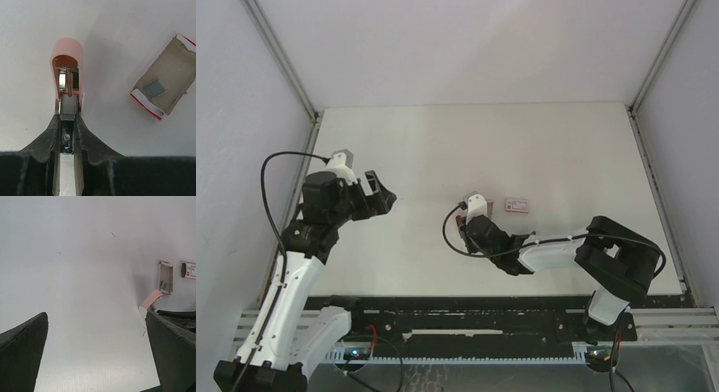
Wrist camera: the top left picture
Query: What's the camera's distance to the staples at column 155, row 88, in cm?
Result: ~18.0 cm
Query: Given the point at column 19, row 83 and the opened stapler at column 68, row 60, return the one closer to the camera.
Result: the opened stapler at column 68, row 60
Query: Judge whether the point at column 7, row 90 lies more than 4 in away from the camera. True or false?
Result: true
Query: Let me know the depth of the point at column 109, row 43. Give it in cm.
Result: ~18.7 cm
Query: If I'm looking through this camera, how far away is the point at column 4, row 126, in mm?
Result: ~170 mm
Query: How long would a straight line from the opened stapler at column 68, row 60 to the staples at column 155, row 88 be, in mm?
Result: ~98 mm
